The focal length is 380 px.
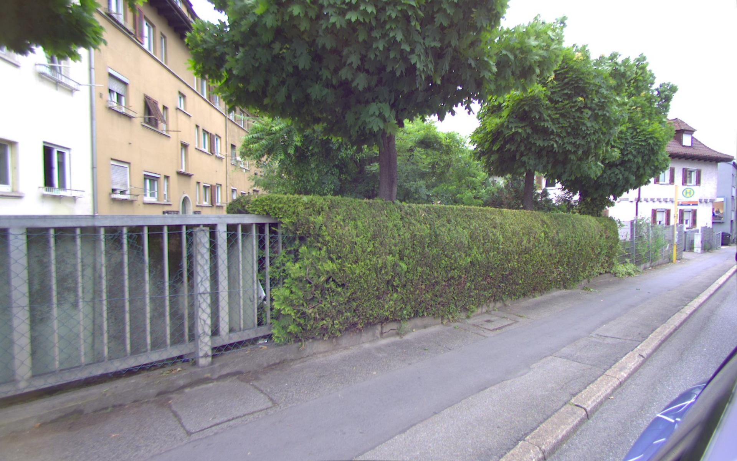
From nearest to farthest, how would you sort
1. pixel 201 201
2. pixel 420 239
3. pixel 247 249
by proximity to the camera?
pixel 247 249 → pixel 420 239 → pixel 201 201

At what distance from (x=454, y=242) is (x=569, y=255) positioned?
4.14 m

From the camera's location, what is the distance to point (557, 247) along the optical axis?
7510mm

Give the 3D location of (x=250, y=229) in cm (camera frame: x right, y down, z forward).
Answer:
(-106, 3, 358)

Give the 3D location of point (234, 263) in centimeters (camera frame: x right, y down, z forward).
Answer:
(-117, 33, 346)

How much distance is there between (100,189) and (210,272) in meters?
11.8

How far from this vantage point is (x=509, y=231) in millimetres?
6226

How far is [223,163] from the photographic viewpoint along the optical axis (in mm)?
25091

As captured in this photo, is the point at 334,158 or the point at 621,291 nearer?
the point at 621,291

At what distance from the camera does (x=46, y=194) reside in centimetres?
982

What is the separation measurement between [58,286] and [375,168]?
9702 millimetres

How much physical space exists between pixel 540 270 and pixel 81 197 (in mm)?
12547

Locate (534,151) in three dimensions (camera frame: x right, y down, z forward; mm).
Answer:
(3178, -1330, 7064)

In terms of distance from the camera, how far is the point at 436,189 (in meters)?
12.2

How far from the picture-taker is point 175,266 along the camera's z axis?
3150 mm

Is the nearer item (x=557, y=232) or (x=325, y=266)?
(x=325, y=266)

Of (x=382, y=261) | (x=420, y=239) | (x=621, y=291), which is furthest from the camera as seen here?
(x=621, y=291)

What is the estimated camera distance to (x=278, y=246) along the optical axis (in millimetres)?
3713

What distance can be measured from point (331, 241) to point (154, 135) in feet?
49.6

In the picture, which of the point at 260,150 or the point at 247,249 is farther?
the point at 260,150

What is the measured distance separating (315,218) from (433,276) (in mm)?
1933

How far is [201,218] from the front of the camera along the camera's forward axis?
3178 millimetres

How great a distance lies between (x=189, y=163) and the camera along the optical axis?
63.2 ft
